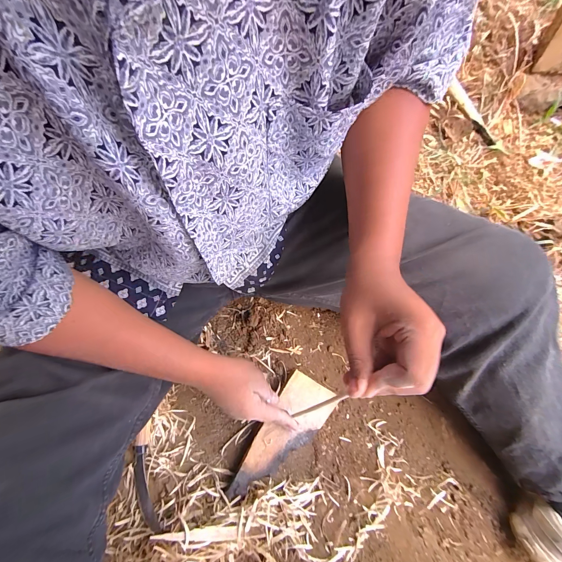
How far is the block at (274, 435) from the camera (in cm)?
44.1
